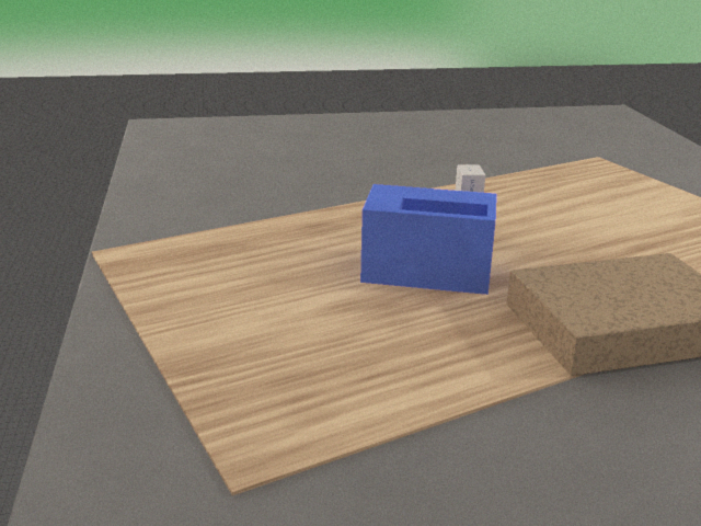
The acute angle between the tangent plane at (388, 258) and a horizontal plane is 90°.
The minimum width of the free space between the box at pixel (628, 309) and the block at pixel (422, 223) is 2.0 centimetres.
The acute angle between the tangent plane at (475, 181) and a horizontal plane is 89°.
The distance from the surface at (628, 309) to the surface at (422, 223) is 16.1 centimetres.
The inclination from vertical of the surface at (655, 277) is 90°.
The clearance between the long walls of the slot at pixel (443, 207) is 2.5 centimetres.
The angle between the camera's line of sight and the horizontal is 26°.
